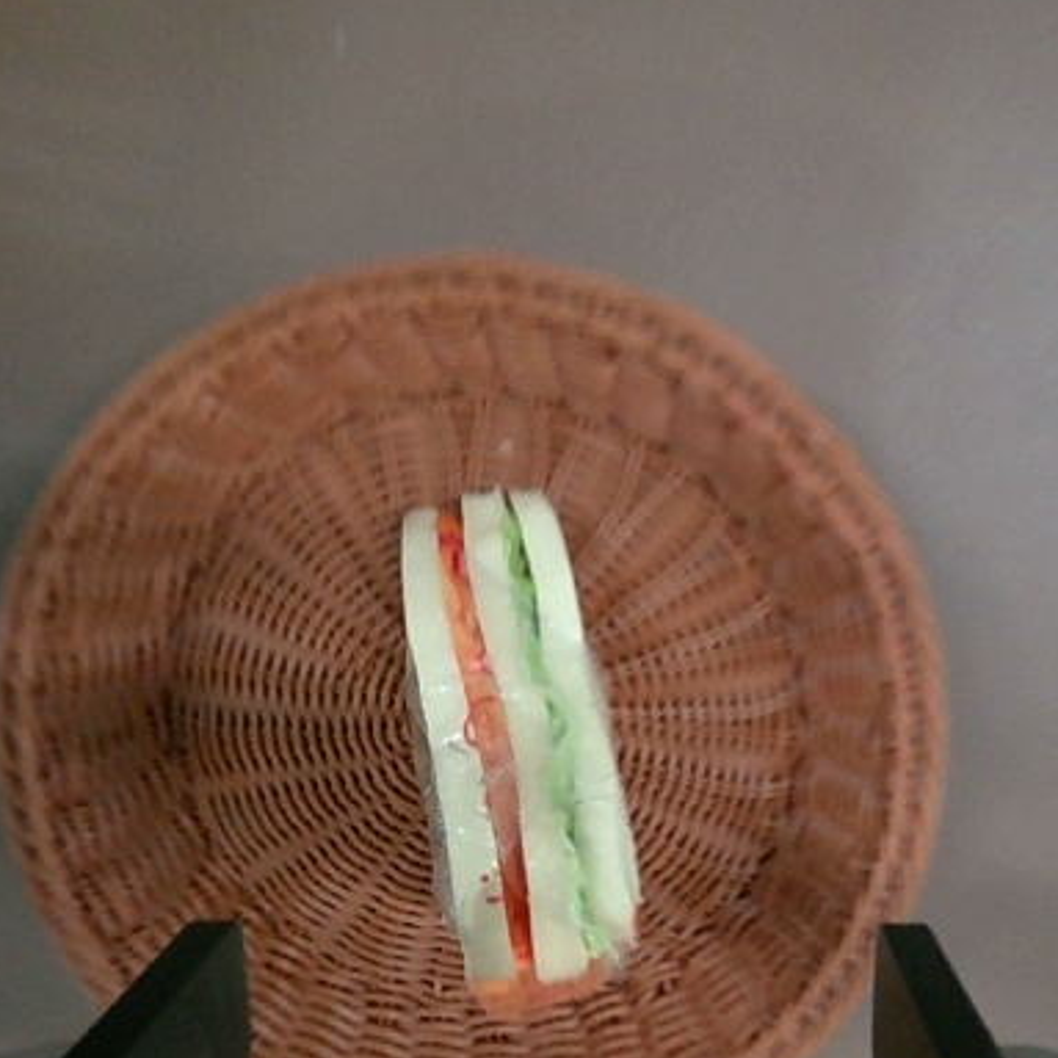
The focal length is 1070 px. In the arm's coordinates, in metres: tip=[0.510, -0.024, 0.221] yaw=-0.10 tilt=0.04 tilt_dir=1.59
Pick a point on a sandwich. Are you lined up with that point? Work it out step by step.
Sandwich: pixel (517, 744)
Spot straight below the gripper: (604, 727)
Error right in the picture ≈ -0.023 m
Error up in the picture ≈ -0.002 m
Picture right, in the arm's axes = (cos(yaw), sin(yaw)) = (cos(-0.10), sin(-0.10)) = (0.995, -0.100)
Picture up, in the arm's axes = (-sin(yaw), cos(yaw)) = (0.100, 0.995)
Move = error right × picture right + error up × picture up = -0.023 × (0.995, -0.100) + (-0.002) × (0.100, 0.995) = (-0.023, 0.000) m
New position = tip + move = (0.510, -0.024) + (-0.023, 0.000) = (0.487, -0.024) m
Length of the move = √((-0.023)² + 0.000²) = 0.023 m
Lined up (within 0.02 m)? 0.023 ≥ 0.02, so no
